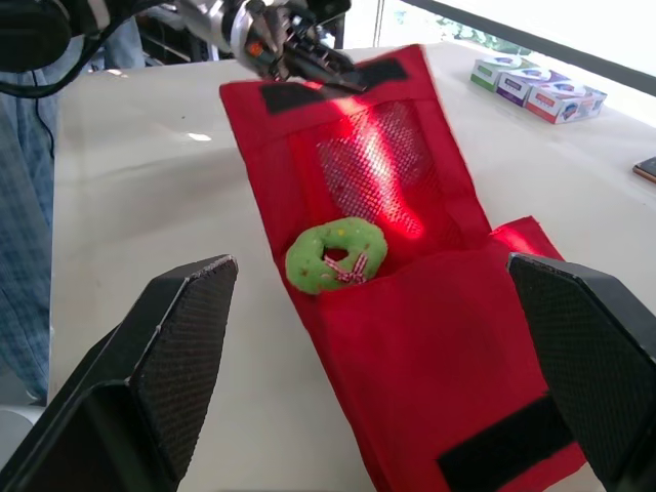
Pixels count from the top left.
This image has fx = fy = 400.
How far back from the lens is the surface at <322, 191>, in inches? about 11.9 inches
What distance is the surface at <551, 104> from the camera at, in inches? about 21.7 inches
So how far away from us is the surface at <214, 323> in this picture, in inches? about 3.4 inches
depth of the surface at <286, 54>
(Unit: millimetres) about 339 millimetres
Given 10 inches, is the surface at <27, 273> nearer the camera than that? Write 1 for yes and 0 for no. 0
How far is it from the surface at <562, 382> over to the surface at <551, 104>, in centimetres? about 58.4 centimetres
